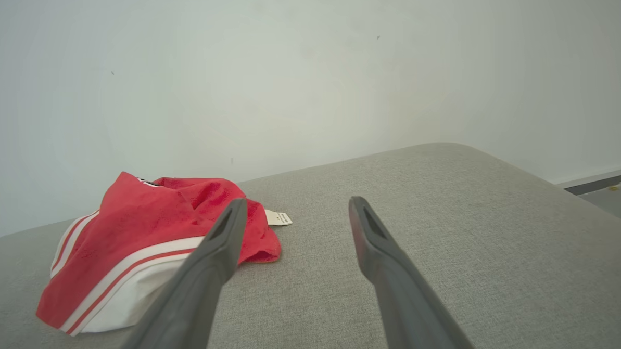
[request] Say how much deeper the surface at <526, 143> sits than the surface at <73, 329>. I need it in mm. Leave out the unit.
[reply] 488
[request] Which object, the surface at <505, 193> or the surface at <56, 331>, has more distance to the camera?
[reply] surface at <505, 193>
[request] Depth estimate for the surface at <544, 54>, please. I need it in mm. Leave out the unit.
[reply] 609
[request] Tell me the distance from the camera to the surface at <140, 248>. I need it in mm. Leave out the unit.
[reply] 215
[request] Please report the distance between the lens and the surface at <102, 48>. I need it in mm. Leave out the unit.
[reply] 534
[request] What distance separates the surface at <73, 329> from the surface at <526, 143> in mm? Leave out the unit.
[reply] 962
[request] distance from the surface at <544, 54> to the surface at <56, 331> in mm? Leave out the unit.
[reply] 995
